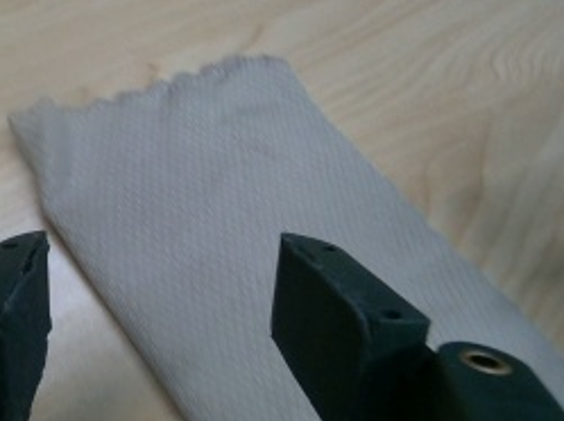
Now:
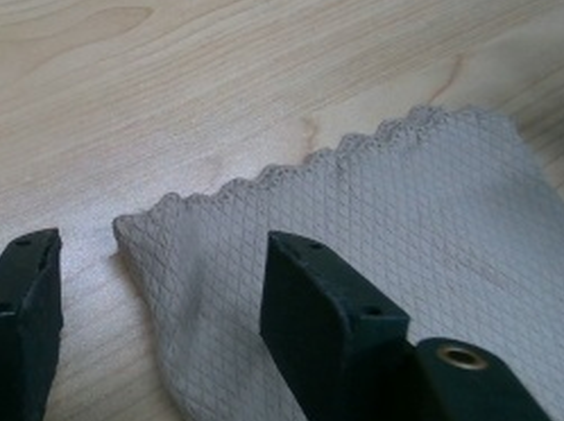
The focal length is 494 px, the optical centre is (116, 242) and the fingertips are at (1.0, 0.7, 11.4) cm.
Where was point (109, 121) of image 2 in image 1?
[9, 65]
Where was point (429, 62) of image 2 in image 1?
[238, 29]
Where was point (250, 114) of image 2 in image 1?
[109, 61]
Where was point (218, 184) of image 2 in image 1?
[86, 104]
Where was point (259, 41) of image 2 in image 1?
[118, 16]
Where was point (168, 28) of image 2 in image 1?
[52, 7]
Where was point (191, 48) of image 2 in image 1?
[68, 20]
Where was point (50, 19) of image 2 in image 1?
out of view
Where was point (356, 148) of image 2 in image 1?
[184, 81]
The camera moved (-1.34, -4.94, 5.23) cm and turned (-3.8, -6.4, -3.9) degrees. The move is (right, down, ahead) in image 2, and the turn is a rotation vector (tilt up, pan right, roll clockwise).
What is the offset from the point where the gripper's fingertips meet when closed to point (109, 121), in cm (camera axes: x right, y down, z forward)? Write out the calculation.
In image 1: (9, 65)
Lens distortion: small
Corrected for the turn = (9, 65) rotated by (3.8, 6.4, 3.9) degrees = (77, 25)
Disparity in y = 25 - 121 = -96 px
Pixels from centre = 25 - 242 = -217 px
Depth = (focal length · move down - pixels from centre · move ahead) / disparity = (494 · (-4.94) - (-217) · 5.23) / (-96) = (-2440.36 - (-1134.91)) / (-96) = -1305.45 / (-96) = 13.6 cm
Right of the camera = (x - centre x) · depth / focal length = (109 - 116) · 13.6 / 494 = -0.2 cm
Down from the camera = (y - centre y) · depth / focal length = (121 - 242) · 13.6 / 494 = -3.3 cm
From the fingertips = (right, down, depth) - fingertips = (-0.2, -3.3, 13.6) - (1.0, 0.7, 11.4) = (-1.2, -4.0, 2.2) cm
Between the fingers? no
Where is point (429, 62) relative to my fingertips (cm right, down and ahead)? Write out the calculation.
In image 1: (238, 29)
Lens distortion: small
Corrected for the turn = (238, 29) rotated by (3.8, 6.4, 3.9) degrees = (320, -8)
Disparity in x = 320 - 429 = -109 px
Pixels from centre = 320 - 116 = 204 px
Depth = (focal length · move right - pixels from centre · move ahead) / disparity = (494 · (-1.34) - 204 · 5.23) / (-109) = (-661.96 - 1066.92) / (-109) = -1728.88 / (-109) = 15.9 cm
Right of the camera ≈ 10.2 cm
Down from the camera ≈ -5.9 cm
From the fingertips = (right, down, depth) - fingertips = (10.2, -5.9, 15.9) - (1.0, 0.7, 11.4) = (9.2, -6.6, 4.5) cm
Between the fingers? no
